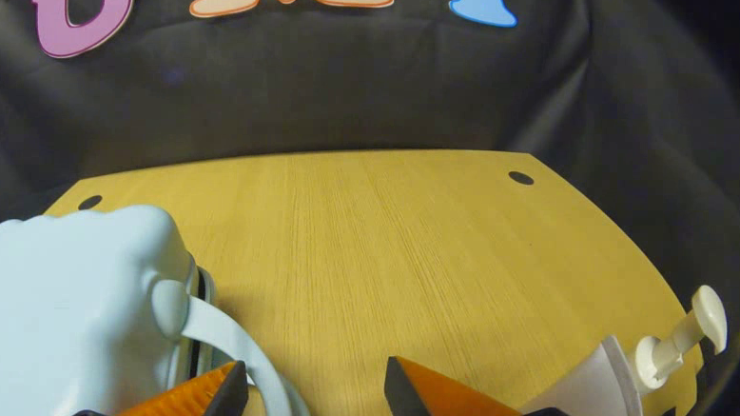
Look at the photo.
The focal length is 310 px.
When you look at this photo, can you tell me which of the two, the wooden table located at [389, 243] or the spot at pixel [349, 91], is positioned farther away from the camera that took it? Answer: The spot at pixel [349, 91]
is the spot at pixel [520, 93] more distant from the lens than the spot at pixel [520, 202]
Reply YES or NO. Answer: YES
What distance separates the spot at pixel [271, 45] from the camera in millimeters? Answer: 408 millimeters
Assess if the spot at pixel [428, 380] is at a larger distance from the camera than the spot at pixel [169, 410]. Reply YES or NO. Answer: YES
